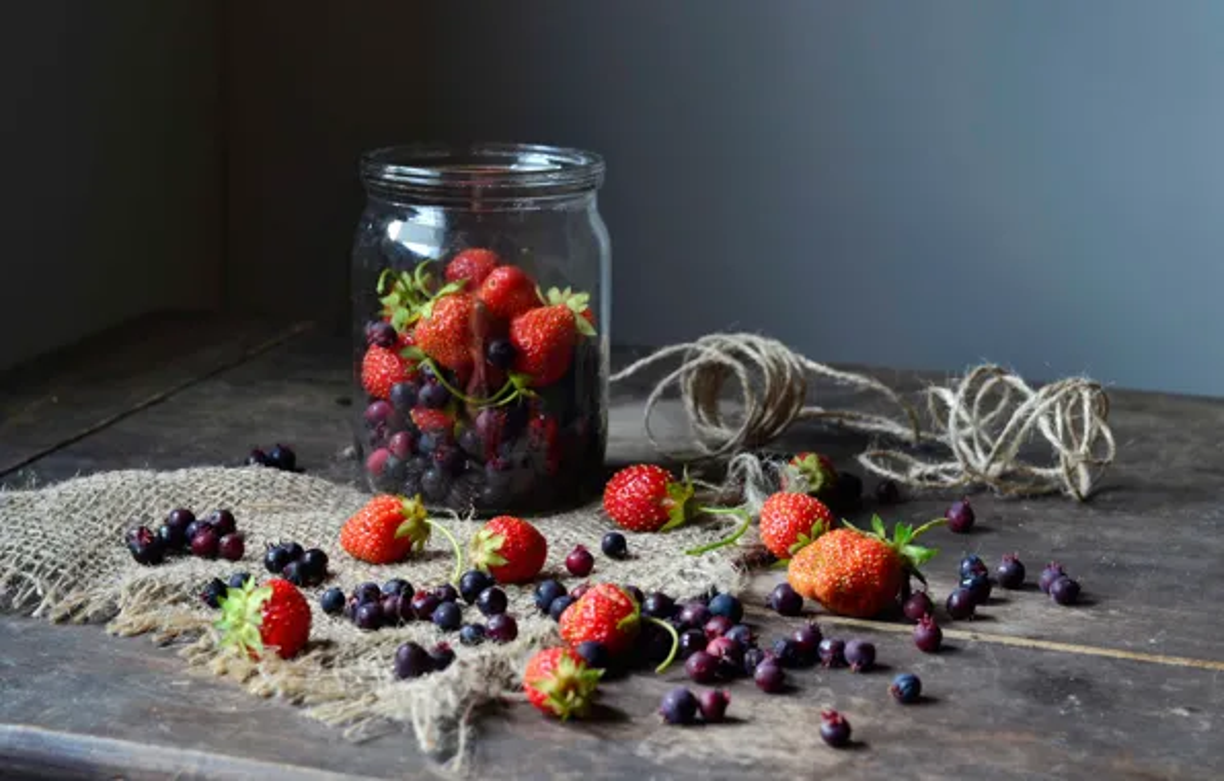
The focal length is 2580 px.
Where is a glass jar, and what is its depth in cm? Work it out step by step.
Position in the image: (481, 325)
Endpoints: (477, 144), (485, 510)
Size in the image = √((485 − 477)² + (510 − 144)²) = 366 px
True size ≈ 13.4 cm
Distance from the camera = focal length × true size / size in the image = 2580 × 13.4 / 366 = 94.5 cm
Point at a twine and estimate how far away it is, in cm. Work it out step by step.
Position in the image: (953, 416)
Endpoints: (613, 379), (1114, 449)
Size in the image = √((1114 − 613)² + (449 − 379)²) = 506 px
True size ≈ 20.5 cm
Distance from the camera = focal length × true size / size in the image = 2580 × 20.5 / 506 = 104.5 cm
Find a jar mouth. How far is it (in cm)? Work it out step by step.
Position in the image: (481, 173)
Endpoints: (362, 173), (602, 173)
Size in the image = 602 − 362 = 240 px
True size ≈ 8.9 cm
Distance from the camera = focal length × true size / size in the image = 2580 × 8.9 / 240 = 95.7 cm
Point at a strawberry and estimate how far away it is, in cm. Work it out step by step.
Position in the image: (859, 568)
Endpoints: (791, 584), (935, 551)
Size in the image = √((935 − 791)² + (584 − 551)²) = 148 px
True size ≈ 4.8 cm
Distance from the camera = focal length × true size / size in the image = 2580 × 4.8 / 148 = 83.7 cm
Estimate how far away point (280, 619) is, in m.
0.802
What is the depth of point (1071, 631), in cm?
84.4
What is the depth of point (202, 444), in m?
1.039
